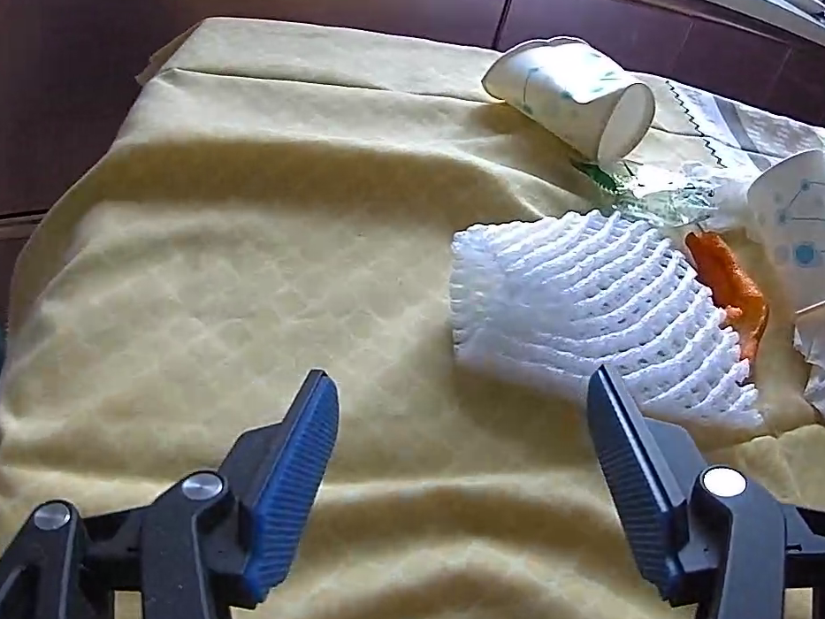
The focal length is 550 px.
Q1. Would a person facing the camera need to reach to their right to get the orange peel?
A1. no

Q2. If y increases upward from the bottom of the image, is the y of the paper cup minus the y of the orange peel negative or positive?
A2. positive

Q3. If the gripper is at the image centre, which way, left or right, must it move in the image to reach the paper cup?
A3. right

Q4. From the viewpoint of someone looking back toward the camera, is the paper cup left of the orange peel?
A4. no

